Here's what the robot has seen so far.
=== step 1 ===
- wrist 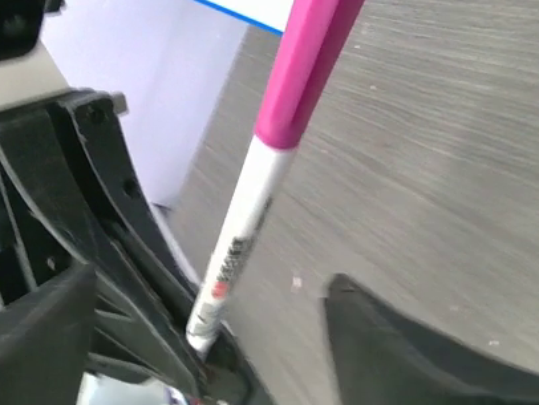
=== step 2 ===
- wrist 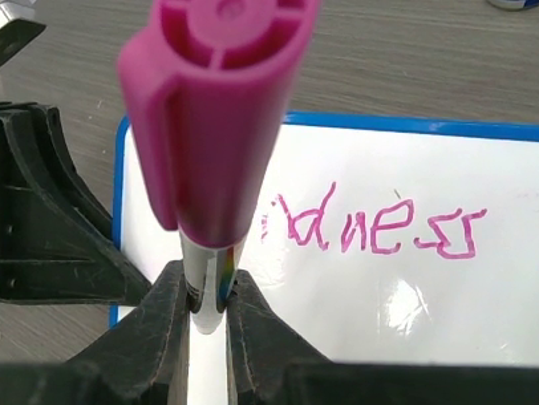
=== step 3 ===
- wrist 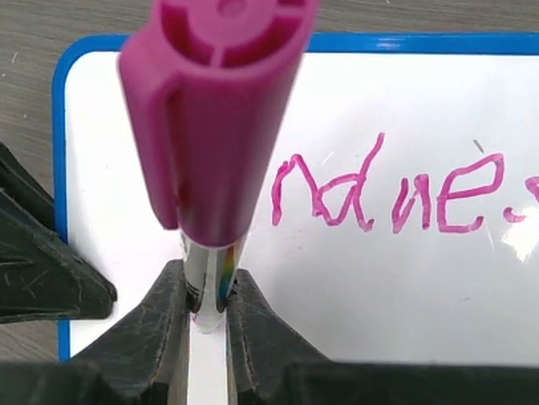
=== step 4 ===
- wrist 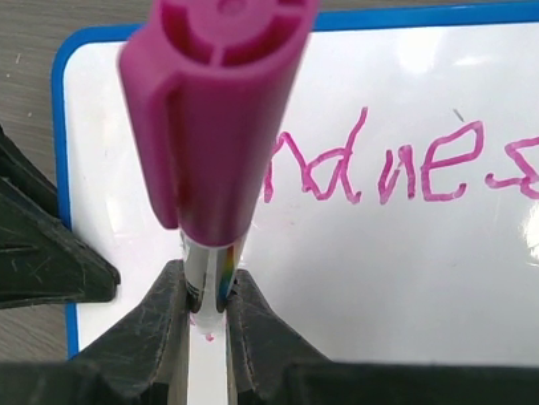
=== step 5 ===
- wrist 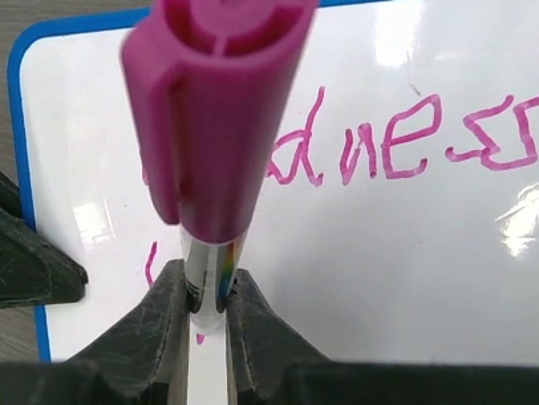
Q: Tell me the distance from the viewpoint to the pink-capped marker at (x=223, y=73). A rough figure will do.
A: 4 cm.
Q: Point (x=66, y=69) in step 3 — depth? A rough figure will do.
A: 19 cm.
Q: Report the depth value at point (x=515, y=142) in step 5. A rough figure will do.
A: 15 cm.
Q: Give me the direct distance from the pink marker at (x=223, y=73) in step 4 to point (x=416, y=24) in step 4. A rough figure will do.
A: 12 cm.
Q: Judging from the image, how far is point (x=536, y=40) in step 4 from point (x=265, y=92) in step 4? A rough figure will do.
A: 12 cm.
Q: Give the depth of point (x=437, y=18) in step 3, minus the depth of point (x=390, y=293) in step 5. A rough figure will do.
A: 17 cm.
